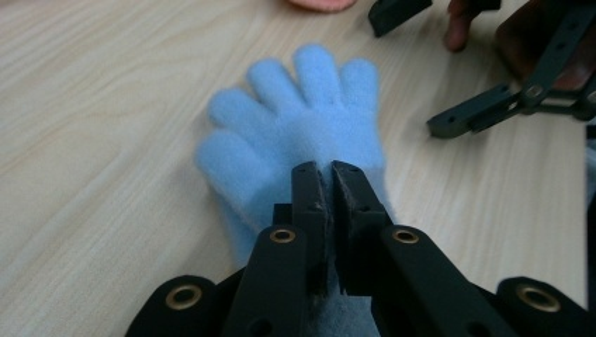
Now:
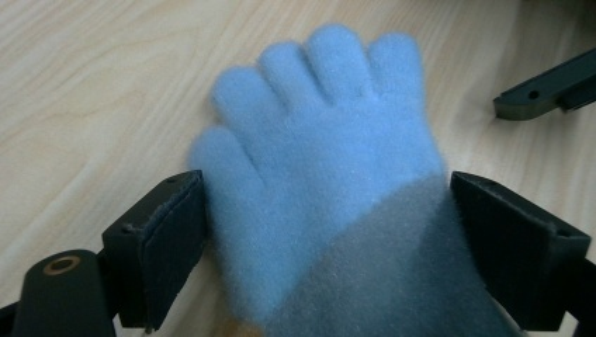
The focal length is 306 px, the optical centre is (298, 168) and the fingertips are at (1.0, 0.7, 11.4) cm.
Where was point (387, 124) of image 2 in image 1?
[349, 126]
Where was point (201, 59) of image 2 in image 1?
[211, 79]
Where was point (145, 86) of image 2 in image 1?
[167, 96]
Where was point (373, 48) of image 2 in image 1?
[344, 68]
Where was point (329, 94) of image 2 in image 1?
[309, 98]
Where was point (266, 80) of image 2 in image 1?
[254, 96]
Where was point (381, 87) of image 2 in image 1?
[347, 99]
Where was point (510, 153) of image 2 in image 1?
[440, 162]
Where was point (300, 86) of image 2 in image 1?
[285, 94]
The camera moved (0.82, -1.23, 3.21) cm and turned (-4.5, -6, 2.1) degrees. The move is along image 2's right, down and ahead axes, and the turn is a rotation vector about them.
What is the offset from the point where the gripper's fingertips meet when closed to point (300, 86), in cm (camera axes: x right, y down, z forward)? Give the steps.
Same point in image 1: (285, 94)
Lens distortion: small, but the parallax is too slight for a reliable depth
Depth by eye ≈ 9.5 cm
Right of the camera = (x - centre x) · depth / focal length = (300 - 298) · 9.5 / 306 = 0.1 cm
Down from the camera = (y - centre y) · depth / focal length = (86 - 168) · 9.5 / 306 = -2.5 cm
Offset = (right, down, depth) - fingertips = (0.1, -2.5, 9.5) - (1.0, 0.7, 11.4) = (-0.9, -3.2, -1.9) cm
Would the fingertips close on that exact spot? no
